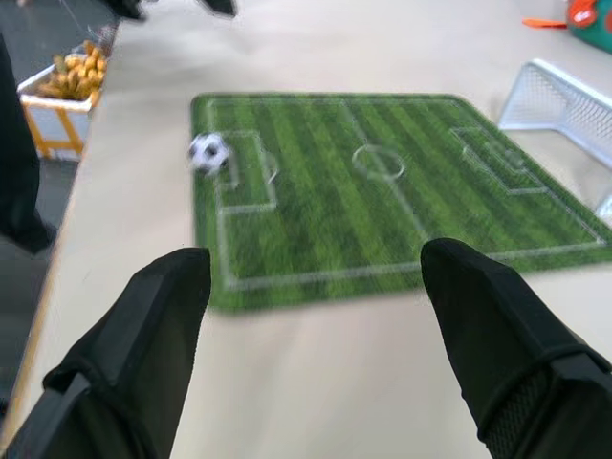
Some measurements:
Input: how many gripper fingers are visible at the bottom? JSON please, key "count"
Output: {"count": 2}
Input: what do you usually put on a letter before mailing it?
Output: a postage stamp
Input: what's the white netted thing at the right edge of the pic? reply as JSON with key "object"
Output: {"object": "toy soccer goal"}
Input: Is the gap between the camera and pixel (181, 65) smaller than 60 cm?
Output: Yes.
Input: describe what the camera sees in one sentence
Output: Two black gripper fingers are over a pale table with a green mini soccer field mat, a small ball and a toy goal, with a crate of yellow items off to the left.
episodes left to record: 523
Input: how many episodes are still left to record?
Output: There are 523 episodes left to record.
